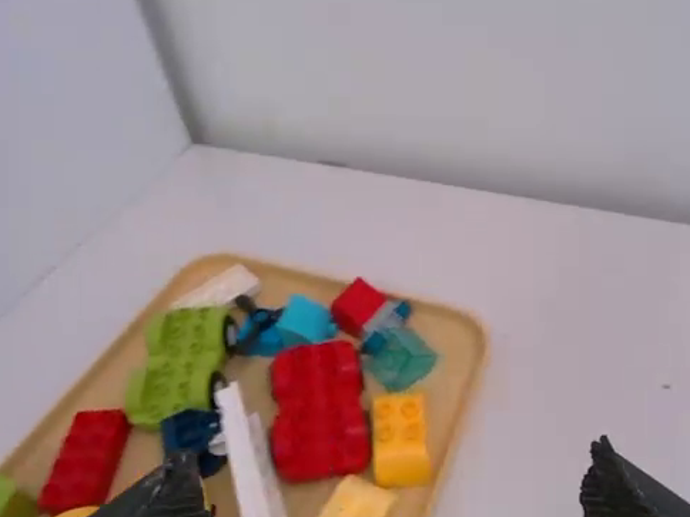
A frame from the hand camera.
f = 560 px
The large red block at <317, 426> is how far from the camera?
0.341 metres
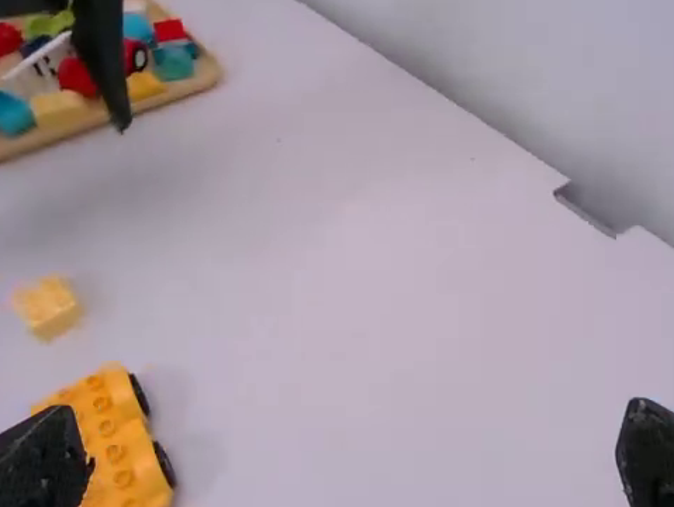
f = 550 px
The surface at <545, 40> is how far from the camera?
0.469 metres
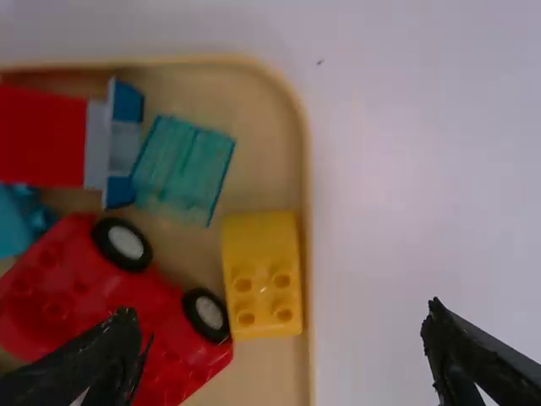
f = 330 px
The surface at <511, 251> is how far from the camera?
0.175 metres
